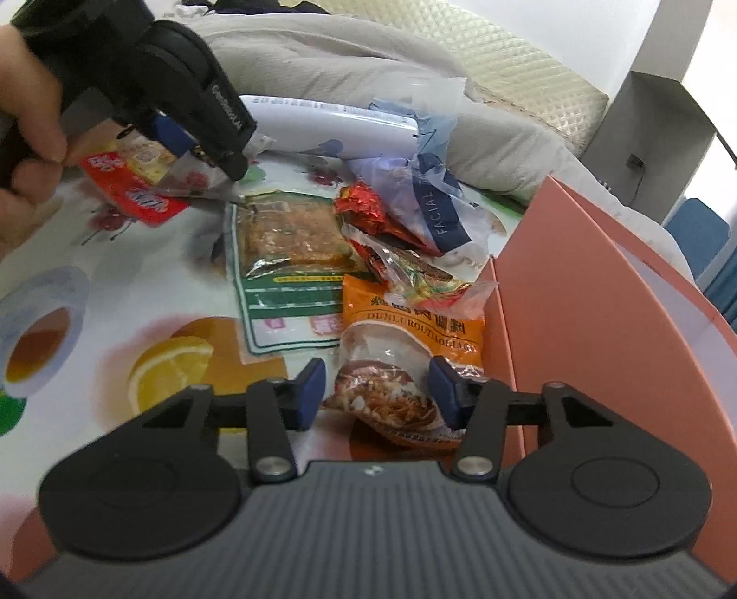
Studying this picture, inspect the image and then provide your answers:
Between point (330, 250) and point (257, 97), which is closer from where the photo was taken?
point (330, 250)

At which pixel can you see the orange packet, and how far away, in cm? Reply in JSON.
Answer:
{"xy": [407, 350], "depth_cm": 15.1}

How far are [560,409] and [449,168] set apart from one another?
501 millimetres

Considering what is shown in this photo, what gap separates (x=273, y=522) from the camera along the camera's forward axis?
0.043 metres

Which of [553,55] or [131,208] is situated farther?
[553,55]

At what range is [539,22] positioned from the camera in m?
1.164

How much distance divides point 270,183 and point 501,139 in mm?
389

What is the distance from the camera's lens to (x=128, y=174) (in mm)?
210

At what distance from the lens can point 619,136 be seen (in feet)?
4.503

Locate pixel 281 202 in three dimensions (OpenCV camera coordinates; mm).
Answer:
(-66, -73, 246)

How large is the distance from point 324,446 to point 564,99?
191.1 centimetres

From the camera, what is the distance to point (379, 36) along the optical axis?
514 mm

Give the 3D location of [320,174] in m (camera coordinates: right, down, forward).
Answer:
(-0.050, -0.131, 0.343)

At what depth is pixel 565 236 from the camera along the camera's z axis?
17.1cm

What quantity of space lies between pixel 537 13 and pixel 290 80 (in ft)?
5.439

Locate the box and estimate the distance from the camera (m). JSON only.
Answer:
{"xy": [578, 322], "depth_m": 0.136}

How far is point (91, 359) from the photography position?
120mm

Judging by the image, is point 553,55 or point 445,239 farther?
point 553,55

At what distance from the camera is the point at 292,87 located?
0.428 meters
